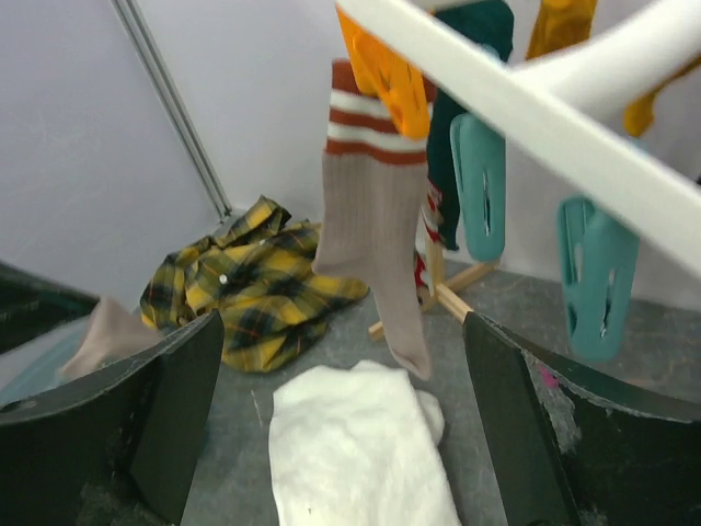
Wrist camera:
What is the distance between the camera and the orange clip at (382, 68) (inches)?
About 8.3 inches.
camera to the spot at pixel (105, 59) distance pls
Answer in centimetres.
About 78.3 centimetres.
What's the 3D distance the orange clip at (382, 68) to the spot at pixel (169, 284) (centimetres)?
About 68.0 centimetres.
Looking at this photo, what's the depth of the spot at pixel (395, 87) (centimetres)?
About 21.5 centimetres.
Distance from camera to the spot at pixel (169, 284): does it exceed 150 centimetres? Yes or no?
No.
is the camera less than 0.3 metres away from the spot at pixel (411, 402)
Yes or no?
No.
